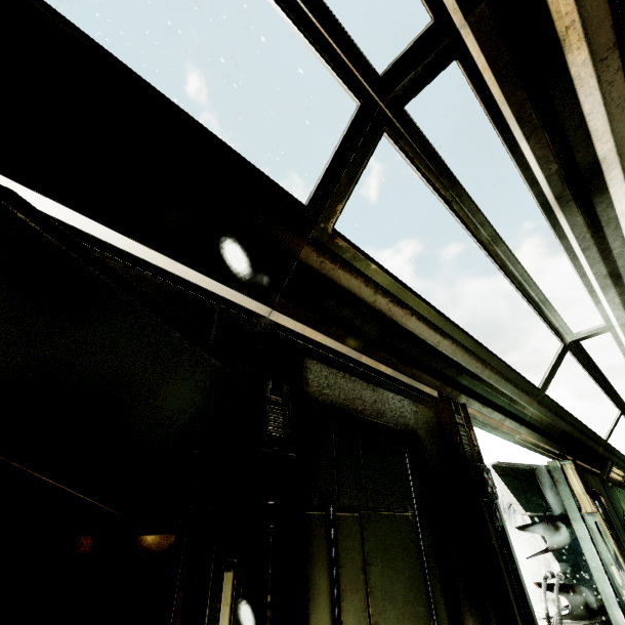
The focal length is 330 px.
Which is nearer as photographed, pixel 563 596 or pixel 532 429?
pixel 532 429

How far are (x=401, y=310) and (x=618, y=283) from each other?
227 cm

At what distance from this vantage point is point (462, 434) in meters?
2.47

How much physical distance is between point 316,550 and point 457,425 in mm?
1498

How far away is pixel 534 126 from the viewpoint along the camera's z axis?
179 centimetres

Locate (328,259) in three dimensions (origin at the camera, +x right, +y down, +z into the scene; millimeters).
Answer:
(87, -287, 1781)

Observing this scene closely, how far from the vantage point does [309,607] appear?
4.05ft

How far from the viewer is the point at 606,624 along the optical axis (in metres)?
4.09

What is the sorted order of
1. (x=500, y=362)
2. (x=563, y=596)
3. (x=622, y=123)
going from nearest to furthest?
1. (x=622, y=123)
2. (x=500, y=362)
3. (x=563, y=596)

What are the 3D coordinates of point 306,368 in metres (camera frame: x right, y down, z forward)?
(-0.03, 0.30, 1.77)

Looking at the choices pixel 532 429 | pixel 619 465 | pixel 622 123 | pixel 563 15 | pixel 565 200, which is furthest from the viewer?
pixel 619 465

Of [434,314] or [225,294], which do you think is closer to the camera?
[225,294]

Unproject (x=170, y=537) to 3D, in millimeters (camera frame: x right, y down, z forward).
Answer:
(-439, 697, 1011)

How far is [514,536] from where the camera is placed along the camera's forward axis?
14.6 meters

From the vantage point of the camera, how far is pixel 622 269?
2.77m

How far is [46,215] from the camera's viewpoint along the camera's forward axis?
114 centimetres

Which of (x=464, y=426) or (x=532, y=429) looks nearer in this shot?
(x=464, y=426)

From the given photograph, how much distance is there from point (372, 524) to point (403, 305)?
1.27 m

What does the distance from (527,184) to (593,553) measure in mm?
4984

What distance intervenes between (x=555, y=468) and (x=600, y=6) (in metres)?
5.47

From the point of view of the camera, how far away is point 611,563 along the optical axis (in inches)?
158

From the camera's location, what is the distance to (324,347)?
76.1 inches

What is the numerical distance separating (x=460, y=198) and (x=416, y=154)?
1.58 ft
